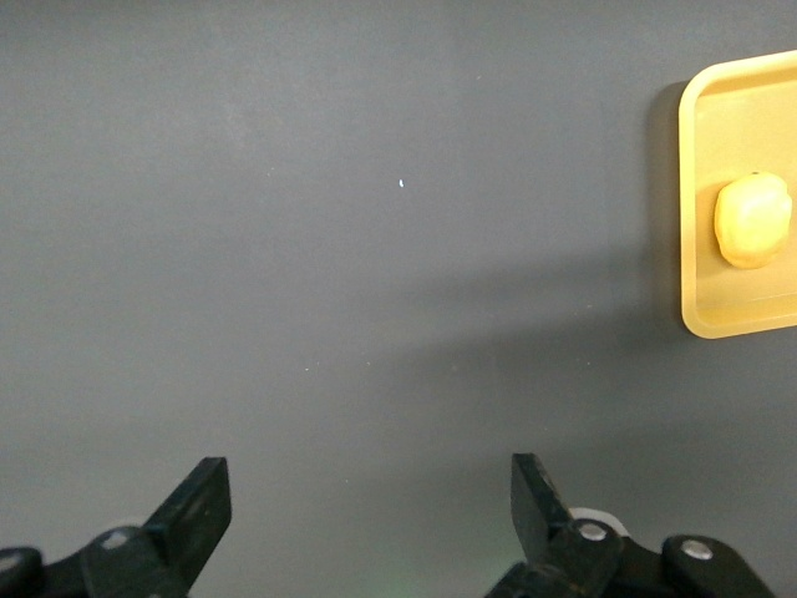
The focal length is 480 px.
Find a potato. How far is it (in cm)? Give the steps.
Pixel: (751, 219)
Opposite edges: (753, 173), (753, 267)
Size in the image = 267 - 173 = 94 px
Actual size ≈ 8.7 cm
Distance = focal length * actual size / size in the image = 480 * 8.7 / 94 = 44.4 cm
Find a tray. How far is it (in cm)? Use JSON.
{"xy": [695, 226], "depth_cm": 48.5}
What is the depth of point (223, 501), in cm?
14.8
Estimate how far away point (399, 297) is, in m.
0.501
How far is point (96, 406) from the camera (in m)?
0.523
